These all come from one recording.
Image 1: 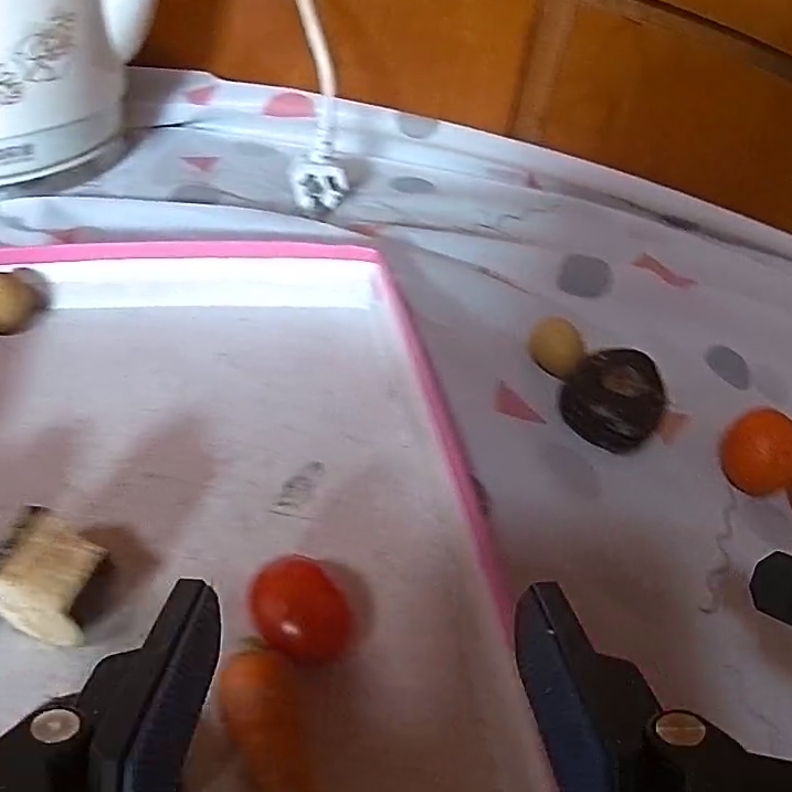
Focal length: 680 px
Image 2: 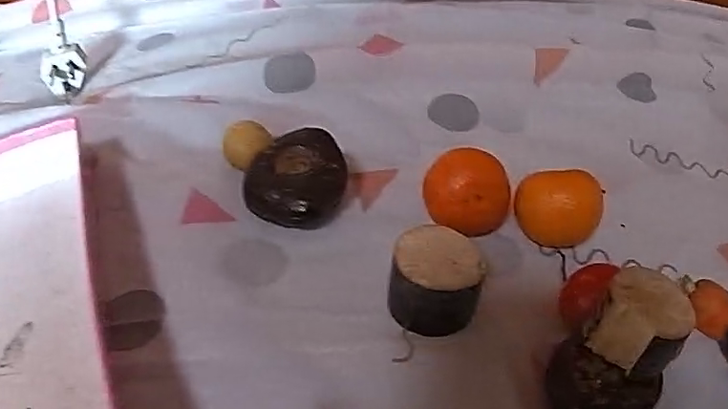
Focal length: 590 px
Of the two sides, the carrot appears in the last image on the right.
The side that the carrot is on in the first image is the left.
